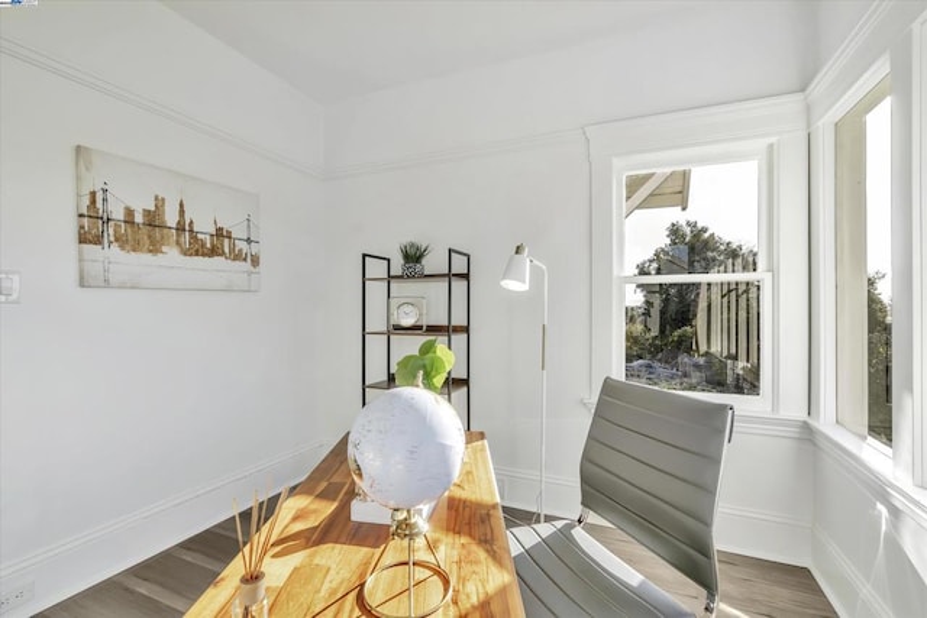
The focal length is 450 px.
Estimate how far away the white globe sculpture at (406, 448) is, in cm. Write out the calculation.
Opposite edges: (406, 386), (406, 509)
True size ≈ 20.2 cm
Apparent size = 509 - 386 = 123 px
Depth = focal length · true size / apparent size = 450 · 20.2 / 123 = 73.9 cm
